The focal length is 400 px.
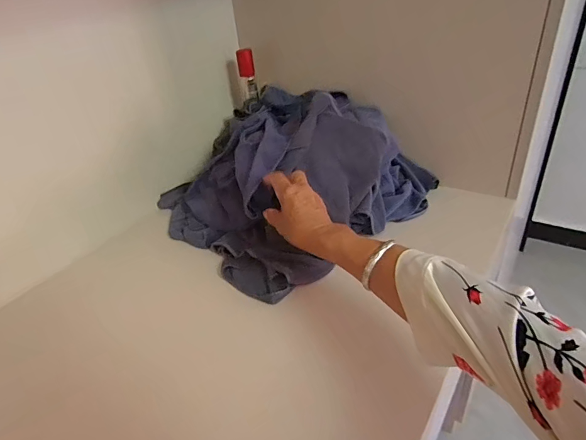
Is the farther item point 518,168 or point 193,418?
point 518,168

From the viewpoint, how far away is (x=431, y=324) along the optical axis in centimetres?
34.6

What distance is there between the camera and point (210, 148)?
0.885 meters

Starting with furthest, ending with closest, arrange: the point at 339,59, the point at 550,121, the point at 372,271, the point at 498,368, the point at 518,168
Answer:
the point at 550,121
the point at 339,59
the point at 518,168
the point at 372,271
the point at 498,368

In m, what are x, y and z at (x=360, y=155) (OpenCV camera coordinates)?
(0.102, -0.098, 0.605)

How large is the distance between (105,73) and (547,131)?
106.6 cm

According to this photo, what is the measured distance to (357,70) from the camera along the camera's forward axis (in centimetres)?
83.1

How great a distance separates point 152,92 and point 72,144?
18.4cm

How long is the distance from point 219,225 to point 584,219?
4.811ft

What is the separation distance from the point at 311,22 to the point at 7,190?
25.70 inches

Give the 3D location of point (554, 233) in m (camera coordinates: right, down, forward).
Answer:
(1.024, 0.053, 1.561)

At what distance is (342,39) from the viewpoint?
808mm

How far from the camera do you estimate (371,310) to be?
1.597ft

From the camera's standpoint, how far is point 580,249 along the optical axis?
152.6 centimetres

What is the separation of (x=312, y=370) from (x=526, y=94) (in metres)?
0.526

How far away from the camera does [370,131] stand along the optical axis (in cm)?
60.8

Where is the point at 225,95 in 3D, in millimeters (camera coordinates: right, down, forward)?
(-148, -273, 872)

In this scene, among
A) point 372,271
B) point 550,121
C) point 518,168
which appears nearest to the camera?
point 372,271

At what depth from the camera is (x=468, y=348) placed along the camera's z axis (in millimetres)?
313

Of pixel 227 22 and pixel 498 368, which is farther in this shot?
pixel 227 22

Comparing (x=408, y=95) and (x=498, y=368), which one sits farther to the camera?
(x=408, y=95)

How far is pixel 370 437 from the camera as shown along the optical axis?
42.9 cm

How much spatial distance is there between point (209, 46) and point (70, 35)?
0.832ft
